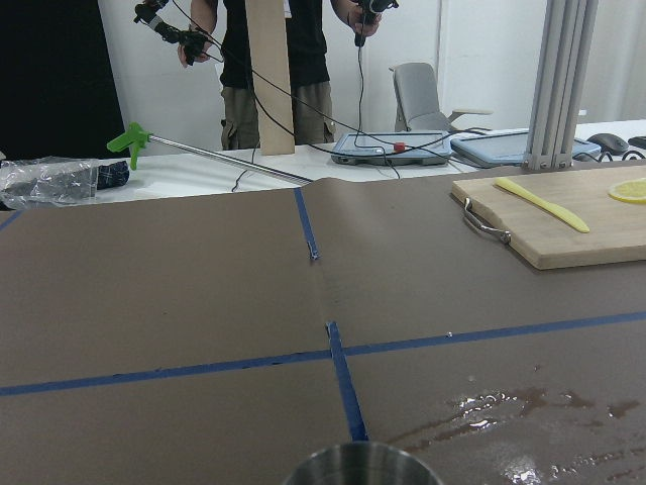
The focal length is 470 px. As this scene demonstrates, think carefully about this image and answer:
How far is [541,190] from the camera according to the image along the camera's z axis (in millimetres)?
609

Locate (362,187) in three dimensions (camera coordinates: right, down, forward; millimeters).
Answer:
(59, -86, 703)

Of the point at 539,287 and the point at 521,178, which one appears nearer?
the point at 539,287

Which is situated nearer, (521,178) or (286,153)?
(521,178)

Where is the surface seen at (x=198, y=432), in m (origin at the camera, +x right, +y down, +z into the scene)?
(-0.079, 0.119, 0.298)

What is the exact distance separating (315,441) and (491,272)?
0.856 ft

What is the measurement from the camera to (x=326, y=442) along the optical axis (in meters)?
0.29

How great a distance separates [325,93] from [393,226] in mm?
1215

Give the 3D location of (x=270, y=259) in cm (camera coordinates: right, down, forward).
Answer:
(-5.8, 1.5, 50.8)

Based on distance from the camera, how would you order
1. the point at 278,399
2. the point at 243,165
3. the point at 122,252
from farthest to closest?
the point at 243,165
the point at 122,252
the point at 278,399

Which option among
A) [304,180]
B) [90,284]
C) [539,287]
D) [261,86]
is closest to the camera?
[539,287]

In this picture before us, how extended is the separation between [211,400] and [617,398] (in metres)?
0.27

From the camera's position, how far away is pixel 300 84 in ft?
5.30

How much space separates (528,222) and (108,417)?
44.8 centimetres

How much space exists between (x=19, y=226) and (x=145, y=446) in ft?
1.53

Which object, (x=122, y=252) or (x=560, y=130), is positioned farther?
(x=560, y=130)

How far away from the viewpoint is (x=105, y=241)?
567mm

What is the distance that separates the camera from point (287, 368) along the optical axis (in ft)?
1.15

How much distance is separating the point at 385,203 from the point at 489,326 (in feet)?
0.95

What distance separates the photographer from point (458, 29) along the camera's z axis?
2.47m

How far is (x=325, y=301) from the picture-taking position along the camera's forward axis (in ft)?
1.41

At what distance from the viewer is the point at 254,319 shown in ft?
1.34

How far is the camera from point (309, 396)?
32.2 cm
